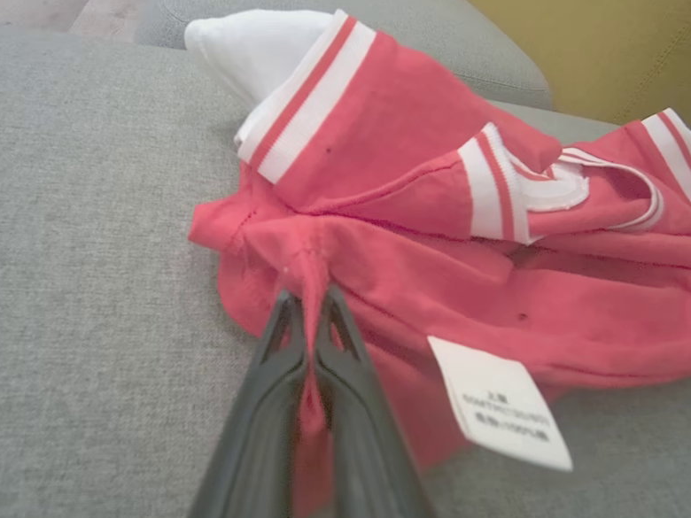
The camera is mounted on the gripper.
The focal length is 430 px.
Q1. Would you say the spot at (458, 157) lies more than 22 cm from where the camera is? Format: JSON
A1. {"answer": false}

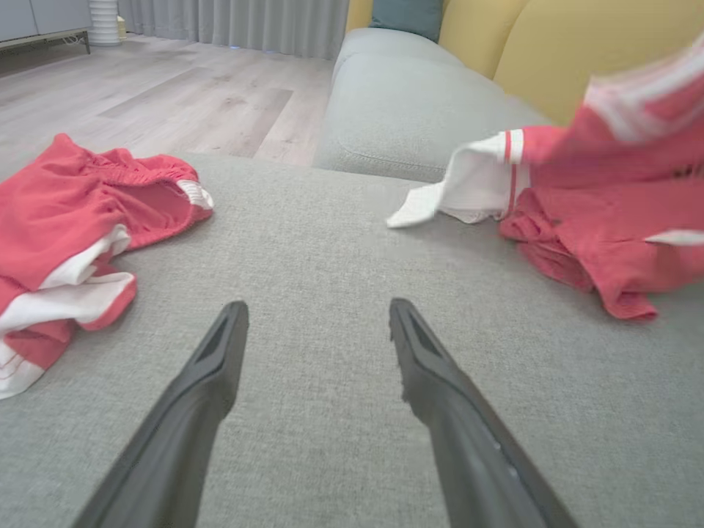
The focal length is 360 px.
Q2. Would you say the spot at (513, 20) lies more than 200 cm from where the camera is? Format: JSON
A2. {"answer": false}

